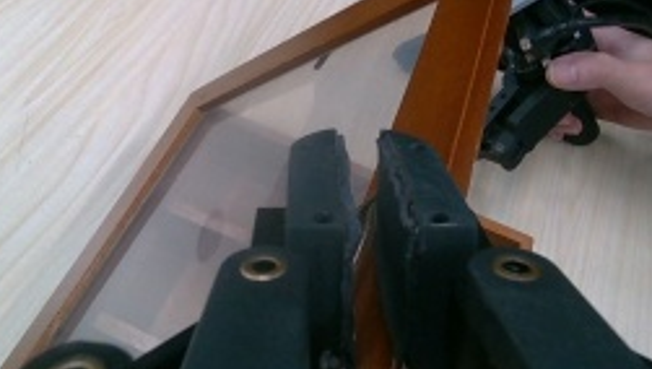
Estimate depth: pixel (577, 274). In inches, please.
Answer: 14.7 in.
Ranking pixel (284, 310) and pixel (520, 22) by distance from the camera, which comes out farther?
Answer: Pixel (520, 22).
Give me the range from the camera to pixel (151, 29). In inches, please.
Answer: 16.3 in.
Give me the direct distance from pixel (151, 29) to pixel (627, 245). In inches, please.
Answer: 14.6 in.
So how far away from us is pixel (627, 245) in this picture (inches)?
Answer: 15.5 in.
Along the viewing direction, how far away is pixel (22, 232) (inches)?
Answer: 12.3 in.
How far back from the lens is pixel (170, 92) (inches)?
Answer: 15.1 in.
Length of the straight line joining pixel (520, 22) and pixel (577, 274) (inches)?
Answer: 6.6 in.
